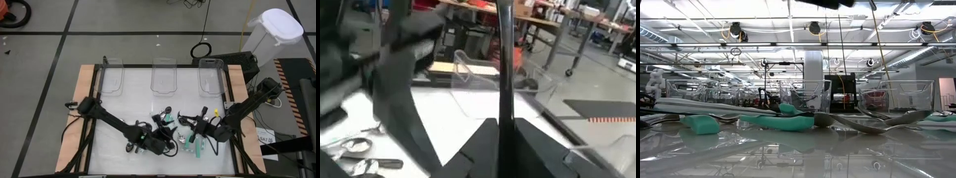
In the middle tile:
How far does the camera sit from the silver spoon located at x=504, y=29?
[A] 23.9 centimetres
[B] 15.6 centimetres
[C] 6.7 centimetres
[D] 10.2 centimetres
D
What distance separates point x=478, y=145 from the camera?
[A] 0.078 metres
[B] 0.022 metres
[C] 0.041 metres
A
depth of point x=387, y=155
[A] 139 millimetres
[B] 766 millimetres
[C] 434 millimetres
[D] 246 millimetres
C
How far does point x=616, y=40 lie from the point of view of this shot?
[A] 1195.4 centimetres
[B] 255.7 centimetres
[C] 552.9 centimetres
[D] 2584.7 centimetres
C
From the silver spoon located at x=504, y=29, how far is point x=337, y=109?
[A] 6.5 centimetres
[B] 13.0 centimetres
B
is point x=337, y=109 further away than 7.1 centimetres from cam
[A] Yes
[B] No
A
